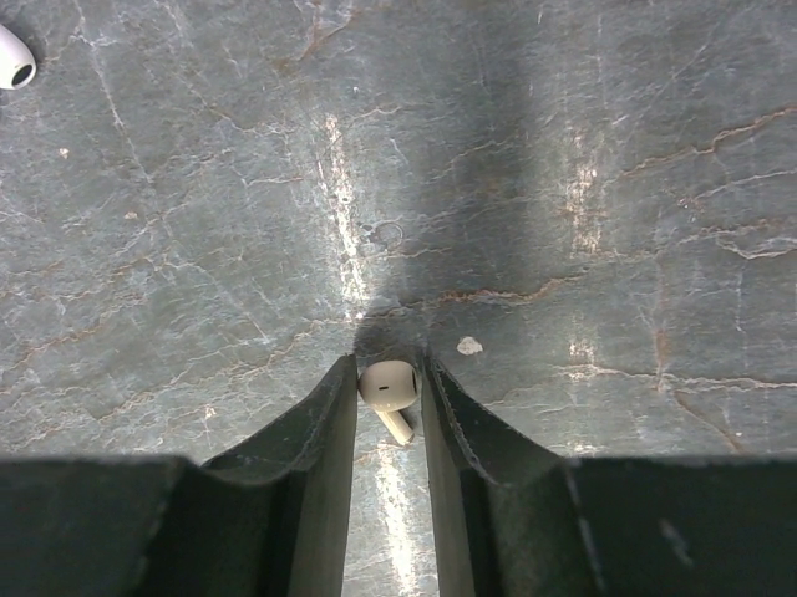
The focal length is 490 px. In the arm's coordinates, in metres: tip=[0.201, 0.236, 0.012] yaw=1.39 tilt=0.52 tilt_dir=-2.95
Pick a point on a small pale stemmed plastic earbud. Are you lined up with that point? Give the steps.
Small pale stemmed plastic earbud: at (389, 382)
Spot straight below the gripper: (389, 367)
Error right in the image ≈ 0.001 m
Error up in the image ≈ -0.004 m
Image right, in the arm's axes = (cos(yaw), sin(yaw)) = (cos(1.39), sin(1.39)) = (0.180, 0.984)
Image up, in the arm's axes = (-sin(yaw), cos(yaw)) = (-0.984, 0.180)
Move = error right * image right + error up * image up = 0.001 * (0.180, 0.984) + (-0.004) * (-0.984, 0.180) = (0.004, 0.000) m
Goal = tip + move = (0.201, 0.236) + (0.004, 0.000) = (0.205, 0.236) m
Distance to move = sqrt(0.004^2 + 0.000^2) = 0.004 m
Lined up (within 0.02 m)? 0.004 < 0.02, so yes
